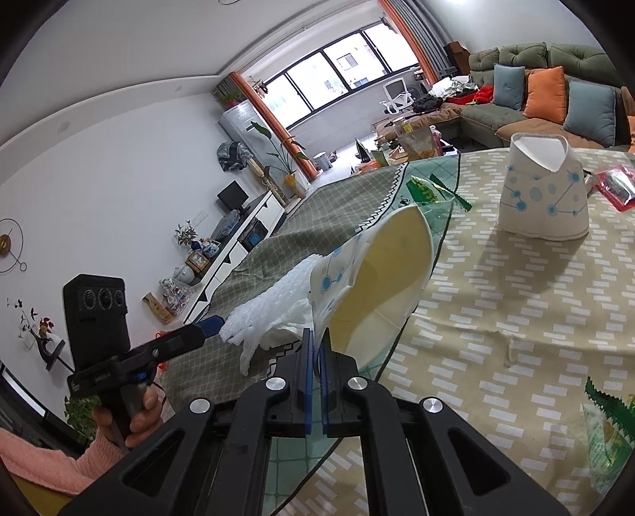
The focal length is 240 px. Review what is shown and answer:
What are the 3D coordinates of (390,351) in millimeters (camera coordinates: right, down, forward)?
(50, 50, 148)

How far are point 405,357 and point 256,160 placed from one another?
3.295m

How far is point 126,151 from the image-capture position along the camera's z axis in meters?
1.573

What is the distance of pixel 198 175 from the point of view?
7.608 feet

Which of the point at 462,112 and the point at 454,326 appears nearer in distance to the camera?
the point at 454,326

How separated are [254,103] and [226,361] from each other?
3.721 meters

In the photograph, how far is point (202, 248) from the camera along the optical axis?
77.23 inches

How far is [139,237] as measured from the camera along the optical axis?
1.590 m

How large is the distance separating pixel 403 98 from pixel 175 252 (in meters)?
3.646

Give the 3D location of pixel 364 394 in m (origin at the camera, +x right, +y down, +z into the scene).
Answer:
(0.016, 0.038, 0.070)

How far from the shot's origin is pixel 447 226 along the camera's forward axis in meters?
0.194

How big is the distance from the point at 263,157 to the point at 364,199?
10.273 ft

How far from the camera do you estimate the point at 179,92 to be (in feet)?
7.002

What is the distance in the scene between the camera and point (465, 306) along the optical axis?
135 millimetres

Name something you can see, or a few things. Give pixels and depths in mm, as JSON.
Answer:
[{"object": "crushed paper cup", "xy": [377, 286], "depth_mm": 122}]

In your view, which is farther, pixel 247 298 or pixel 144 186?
pixel 144 186

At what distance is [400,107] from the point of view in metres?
2.871

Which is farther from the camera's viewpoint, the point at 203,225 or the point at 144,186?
the point at 203,225
